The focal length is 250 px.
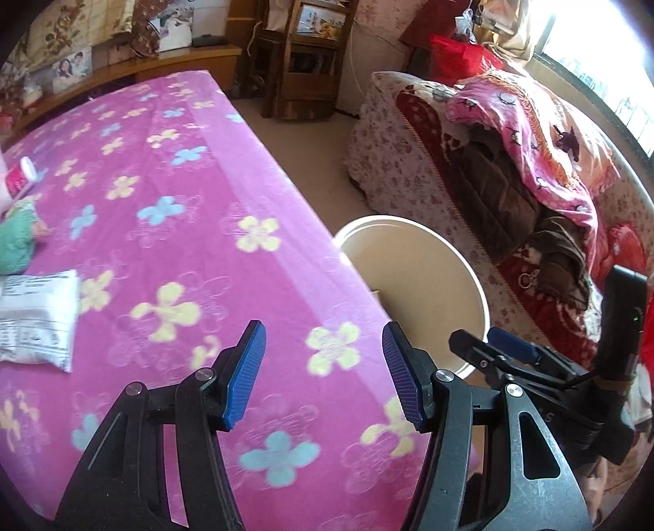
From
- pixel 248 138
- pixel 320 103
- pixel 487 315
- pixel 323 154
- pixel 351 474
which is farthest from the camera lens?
pixel 320 103

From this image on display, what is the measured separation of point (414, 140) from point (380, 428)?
70.7 cm

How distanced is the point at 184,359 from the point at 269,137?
120.2 cm

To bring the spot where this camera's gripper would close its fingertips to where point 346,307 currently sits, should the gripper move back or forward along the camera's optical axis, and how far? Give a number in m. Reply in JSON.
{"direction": "forward", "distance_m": 0.052}

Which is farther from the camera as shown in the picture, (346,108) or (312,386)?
(346,108)

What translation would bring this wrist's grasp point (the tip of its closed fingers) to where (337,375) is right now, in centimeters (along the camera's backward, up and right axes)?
(-2.1, -3.6, 0.9)

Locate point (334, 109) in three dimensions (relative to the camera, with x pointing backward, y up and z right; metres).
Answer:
(-1.272, 0.926, 0.062)

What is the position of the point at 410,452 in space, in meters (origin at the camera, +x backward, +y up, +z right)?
(-0.129, -0.126, 0.059)

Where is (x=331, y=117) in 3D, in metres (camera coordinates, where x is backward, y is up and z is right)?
(-1.385, 0.936, 0.051)

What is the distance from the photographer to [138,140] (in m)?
0.238

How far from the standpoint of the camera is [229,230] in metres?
0.194

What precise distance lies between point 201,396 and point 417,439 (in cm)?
14.8

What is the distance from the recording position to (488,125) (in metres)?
0.406

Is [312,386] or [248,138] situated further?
[248,138]

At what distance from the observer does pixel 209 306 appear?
0.512 feet

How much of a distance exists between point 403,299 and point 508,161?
0.423 metres

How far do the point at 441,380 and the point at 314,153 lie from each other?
1.162 metres

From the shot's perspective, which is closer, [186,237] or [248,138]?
[186,237]

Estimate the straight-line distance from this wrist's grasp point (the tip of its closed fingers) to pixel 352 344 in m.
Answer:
0.045

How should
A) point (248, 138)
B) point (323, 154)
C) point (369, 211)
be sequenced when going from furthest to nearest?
1. point (323, 154)
2. point (369, 211)
3. point (248, 138)

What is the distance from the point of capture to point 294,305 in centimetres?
17.3

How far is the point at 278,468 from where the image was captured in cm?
11.0

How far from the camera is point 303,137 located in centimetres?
115.7

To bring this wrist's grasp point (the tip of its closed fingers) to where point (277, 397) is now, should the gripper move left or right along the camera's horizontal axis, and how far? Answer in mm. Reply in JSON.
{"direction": "left", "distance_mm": 28}

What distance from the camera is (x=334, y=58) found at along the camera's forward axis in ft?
3.425

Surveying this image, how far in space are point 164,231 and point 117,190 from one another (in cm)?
9.7

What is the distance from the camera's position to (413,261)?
0.433 m
